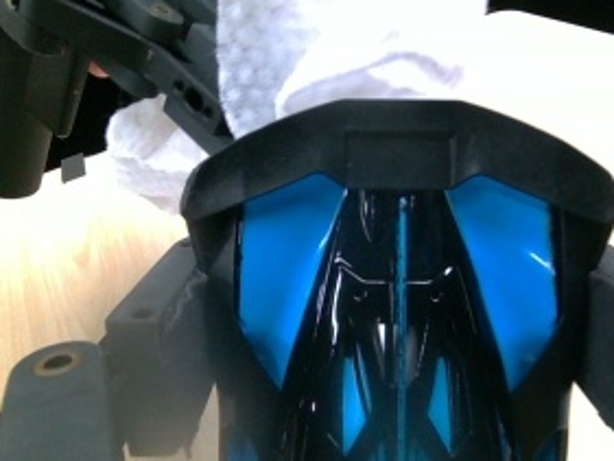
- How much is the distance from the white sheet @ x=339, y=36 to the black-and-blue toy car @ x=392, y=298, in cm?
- 4.6 cm
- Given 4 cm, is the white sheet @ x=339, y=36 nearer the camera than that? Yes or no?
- No
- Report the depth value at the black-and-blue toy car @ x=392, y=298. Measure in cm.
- 7.5 cm
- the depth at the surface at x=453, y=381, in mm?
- 75 mm
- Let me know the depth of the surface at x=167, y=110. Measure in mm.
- 112 mm
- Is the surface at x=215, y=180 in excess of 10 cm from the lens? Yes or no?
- No
